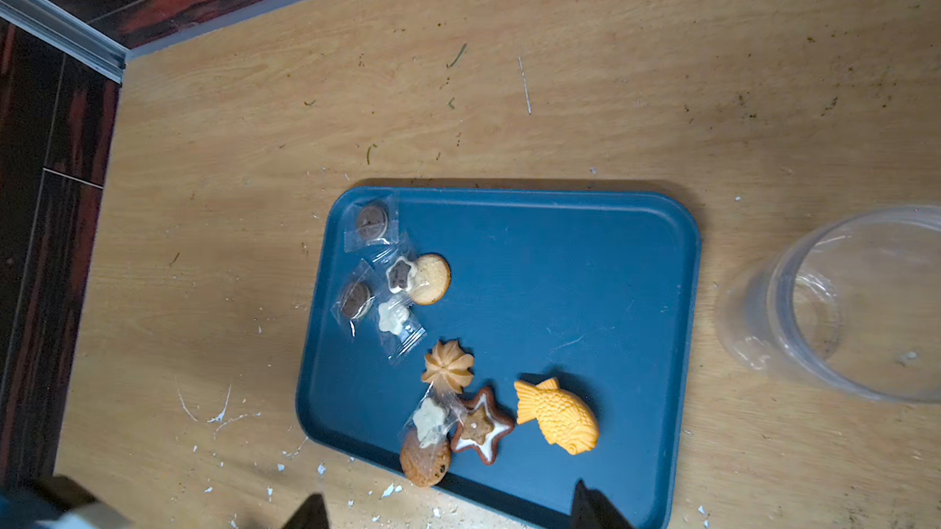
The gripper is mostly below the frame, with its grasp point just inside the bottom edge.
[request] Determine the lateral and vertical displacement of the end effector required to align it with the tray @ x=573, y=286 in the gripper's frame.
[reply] Right 91 mm, then down 33 mm
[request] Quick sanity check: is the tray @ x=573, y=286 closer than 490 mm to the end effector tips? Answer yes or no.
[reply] Yes
